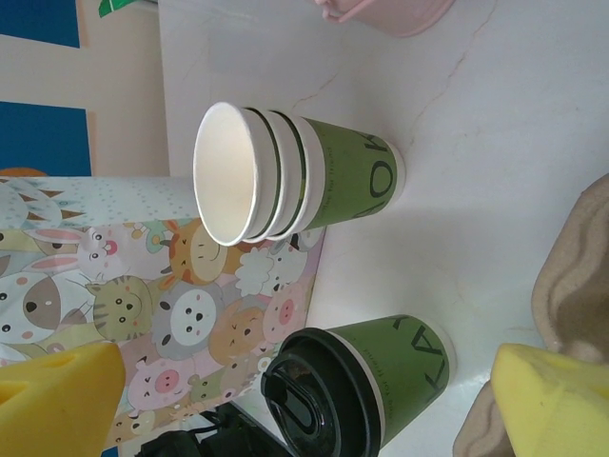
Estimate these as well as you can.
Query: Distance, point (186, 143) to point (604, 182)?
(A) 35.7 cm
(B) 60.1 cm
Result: B
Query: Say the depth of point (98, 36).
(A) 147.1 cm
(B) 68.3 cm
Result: B
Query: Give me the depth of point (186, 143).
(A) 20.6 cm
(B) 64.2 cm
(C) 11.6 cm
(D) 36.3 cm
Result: B
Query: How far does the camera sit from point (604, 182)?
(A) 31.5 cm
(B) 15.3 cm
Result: B
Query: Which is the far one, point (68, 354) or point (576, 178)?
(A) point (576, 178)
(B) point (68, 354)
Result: A
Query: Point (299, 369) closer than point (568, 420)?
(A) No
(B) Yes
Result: A
